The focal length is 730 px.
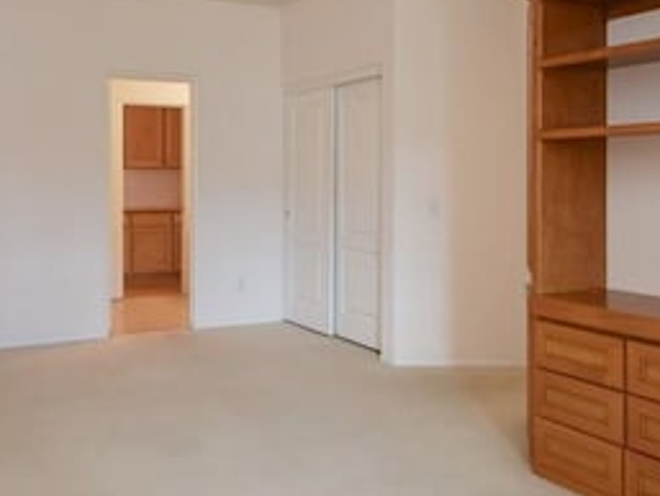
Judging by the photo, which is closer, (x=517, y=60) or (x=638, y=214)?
(x=638, y=214)

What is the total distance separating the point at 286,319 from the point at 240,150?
148 centimetres

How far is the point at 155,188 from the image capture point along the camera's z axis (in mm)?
8441

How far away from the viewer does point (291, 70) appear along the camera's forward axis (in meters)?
5.94

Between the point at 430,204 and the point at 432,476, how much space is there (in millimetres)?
2150

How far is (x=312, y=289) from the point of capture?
597 cm

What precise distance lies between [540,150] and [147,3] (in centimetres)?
336

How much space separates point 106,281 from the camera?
17.5 feet

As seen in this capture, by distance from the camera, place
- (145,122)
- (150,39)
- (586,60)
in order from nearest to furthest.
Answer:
(586,60) → (150,39) → (145,122)

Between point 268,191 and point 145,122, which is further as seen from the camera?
point 145,122

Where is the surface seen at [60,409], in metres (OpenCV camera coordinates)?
(-1.43, 0.86, 3.71)

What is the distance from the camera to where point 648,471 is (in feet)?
9.76

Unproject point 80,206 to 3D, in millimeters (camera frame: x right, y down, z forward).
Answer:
(-1861, -303, 5149)

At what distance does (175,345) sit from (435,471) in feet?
8.24

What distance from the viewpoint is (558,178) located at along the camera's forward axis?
3.39 metres

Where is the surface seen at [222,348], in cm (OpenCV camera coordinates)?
(-81, 71, 525)

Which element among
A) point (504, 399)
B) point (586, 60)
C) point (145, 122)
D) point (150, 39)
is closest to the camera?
point (586, 60)

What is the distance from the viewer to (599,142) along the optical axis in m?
3.52

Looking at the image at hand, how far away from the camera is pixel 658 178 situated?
3380 millimetres

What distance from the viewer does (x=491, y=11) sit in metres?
4.94

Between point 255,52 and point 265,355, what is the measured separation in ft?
8.26

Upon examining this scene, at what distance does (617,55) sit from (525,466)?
1.74 m

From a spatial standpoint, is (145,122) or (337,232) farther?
(145,122)
